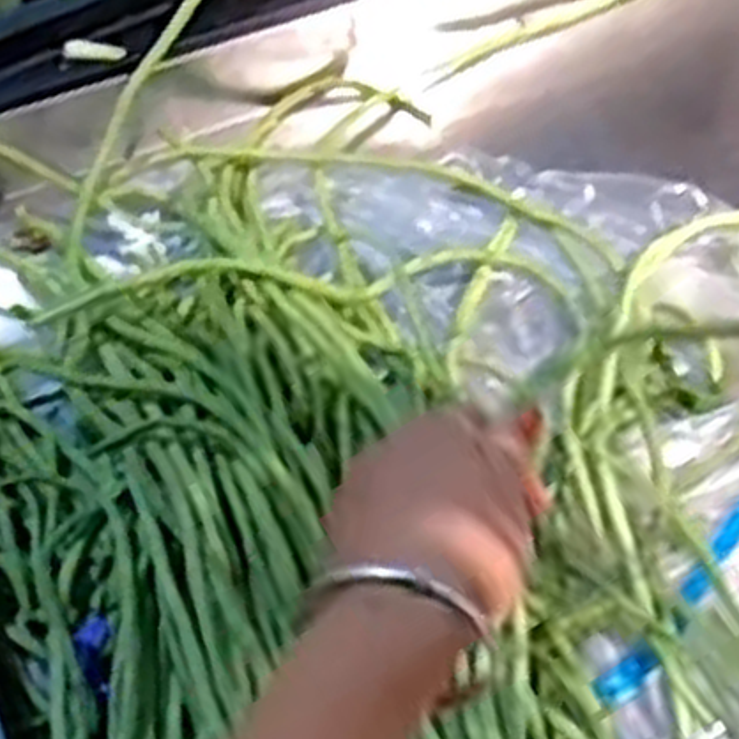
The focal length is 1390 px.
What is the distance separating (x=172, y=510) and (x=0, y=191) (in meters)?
0.350

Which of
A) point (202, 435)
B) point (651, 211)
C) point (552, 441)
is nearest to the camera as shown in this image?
point (202, 435)

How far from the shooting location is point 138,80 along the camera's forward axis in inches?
32.44

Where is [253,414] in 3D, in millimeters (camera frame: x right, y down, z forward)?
(-53, 21, 636)

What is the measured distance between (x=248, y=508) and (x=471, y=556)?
0.230m

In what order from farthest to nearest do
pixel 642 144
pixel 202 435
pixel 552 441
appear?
pixel 642 144 > pixel 552 441 > pixel 202 435

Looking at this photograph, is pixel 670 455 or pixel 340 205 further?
pixel 340 205

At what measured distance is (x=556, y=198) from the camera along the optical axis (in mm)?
826

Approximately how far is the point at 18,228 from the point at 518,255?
11.69 inches

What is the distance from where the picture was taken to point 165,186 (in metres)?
0.855

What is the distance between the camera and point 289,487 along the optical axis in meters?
0.606

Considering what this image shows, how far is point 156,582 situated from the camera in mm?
581

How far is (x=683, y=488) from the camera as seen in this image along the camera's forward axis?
0.696 metres

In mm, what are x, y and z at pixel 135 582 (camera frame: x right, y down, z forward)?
(-99, 90, 582)

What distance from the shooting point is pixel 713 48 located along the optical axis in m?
0.953

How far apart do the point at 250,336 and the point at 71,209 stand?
0.171m

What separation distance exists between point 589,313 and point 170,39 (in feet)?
0.976

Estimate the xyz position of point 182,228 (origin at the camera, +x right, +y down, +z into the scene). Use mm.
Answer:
(-107, -80, 797)

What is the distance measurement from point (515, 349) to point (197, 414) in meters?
0.213

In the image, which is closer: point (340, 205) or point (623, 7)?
point (340, 205)

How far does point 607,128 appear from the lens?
3.035 feet

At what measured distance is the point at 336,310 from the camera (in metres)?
0.750

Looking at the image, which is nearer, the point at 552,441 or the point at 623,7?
the point at 552,441
